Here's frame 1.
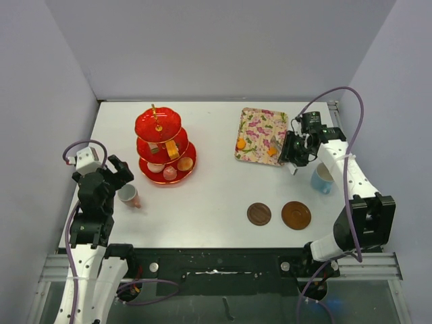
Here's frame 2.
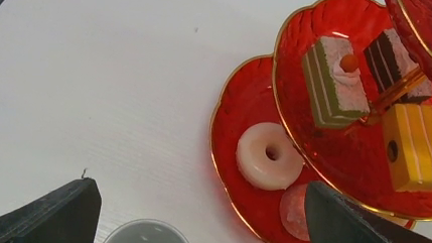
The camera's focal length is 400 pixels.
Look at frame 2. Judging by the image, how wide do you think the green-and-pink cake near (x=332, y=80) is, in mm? 40
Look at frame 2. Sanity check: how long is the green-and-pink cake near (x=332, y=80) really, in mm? 74
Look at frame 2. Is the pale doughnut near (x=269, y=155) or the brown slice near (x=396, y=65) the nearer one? brown slice
